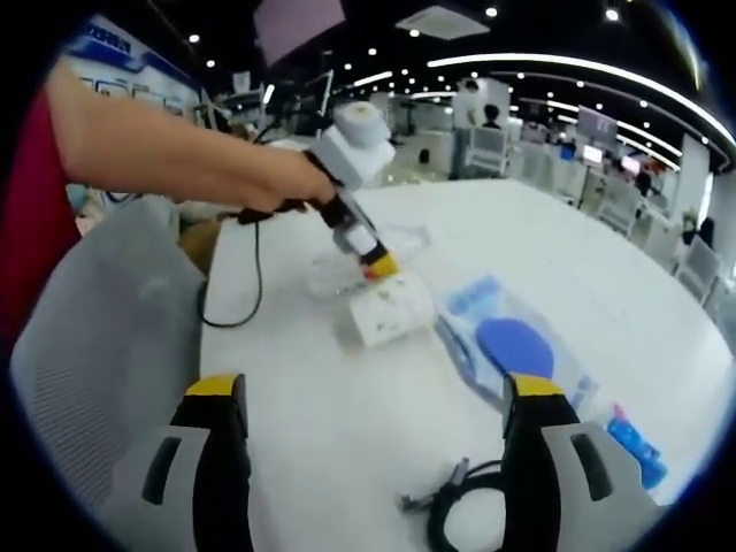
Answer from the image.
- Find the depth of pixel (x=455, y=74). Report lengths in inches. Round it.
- 146 inches
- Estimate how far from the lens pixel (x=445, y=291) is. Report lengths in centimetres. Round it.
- 33 centimetres
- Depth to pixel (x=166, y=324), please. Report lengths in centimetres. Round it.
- 21 centimetres
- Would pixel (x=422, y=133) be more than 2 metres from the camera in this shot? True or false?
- true
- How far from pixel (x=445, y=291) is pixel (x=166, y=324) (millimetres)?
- 375 millimetres
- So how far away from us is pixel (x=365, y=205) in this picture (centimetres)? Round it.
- 61 centimetres
